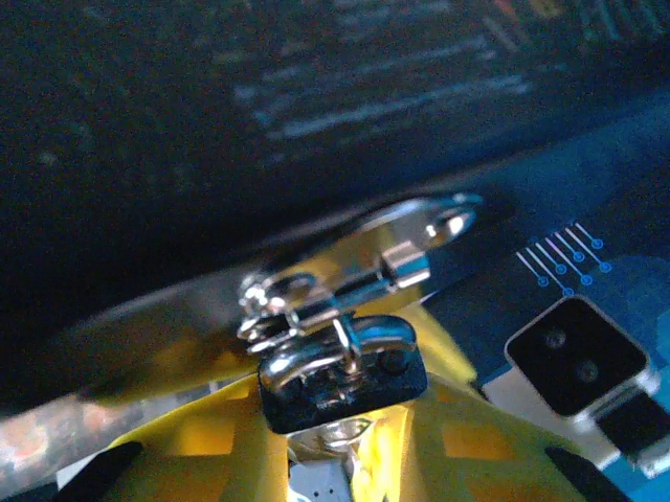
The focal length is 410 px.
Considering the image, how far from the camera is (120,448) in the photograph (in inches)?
2.40

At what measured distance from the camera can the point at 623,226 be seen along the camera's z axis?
68.9 cm

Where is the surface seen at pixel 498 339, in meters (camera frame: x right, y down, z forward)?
(0.292, 0.158, 0.722)

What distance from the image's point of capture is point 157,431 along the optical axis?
66 mm

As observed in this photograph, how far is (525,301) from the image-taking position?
0.721 meters

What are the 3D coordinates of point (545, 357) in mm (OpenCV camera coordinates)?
(93, 47, 178)

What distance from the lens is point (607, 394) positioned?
0.157 metres

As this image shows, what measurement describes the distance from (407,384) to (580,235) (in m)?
0.767

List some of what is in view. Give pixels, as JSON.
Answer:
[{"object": "silver hasp", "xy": [356, 284]}, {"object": "padlock", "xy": [343, 379]}]

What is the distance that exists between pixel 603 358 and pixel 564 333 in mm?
18

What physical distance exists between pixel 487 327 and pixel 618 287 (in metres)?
0.220

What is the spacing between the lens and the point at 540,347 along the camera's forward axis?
181 millimetres

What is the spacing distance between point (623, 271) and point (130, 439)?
79.4 centimetres

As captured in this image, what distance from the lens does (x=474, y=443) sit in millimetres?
70

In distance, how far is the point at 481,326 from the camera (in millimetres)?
740

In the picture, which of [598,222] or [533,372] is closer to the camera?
[533,372]

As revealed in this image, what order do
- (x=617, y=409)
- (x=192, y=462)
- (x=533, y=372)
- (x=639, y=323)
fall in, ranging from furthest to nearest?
(x=639, y=323) → (x=533, y=372) → (x=617, y=409) → (x=192, y=462)

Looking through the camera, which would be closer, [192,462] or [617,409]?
[192,462]
